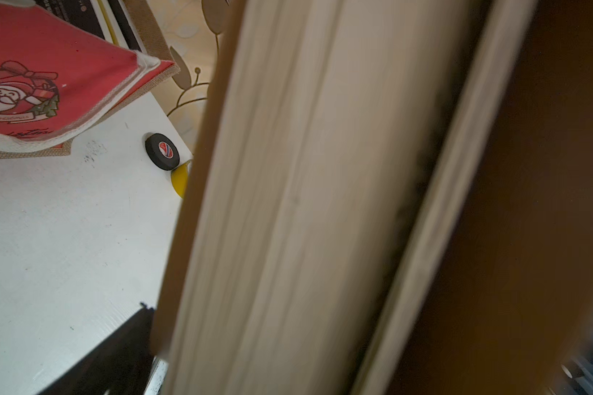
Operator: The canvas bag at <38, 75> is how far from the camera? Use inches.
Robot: Approx. 9.4 in.
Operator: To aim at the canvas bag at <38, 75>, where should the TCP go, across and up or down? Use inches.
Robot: Left 9.3 in, up 2.8 in.
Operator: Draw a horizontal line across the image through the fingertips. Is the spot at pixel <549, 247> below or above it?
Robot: Above.
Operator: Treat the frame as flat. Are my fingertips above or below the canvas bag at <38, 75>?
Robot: Below.
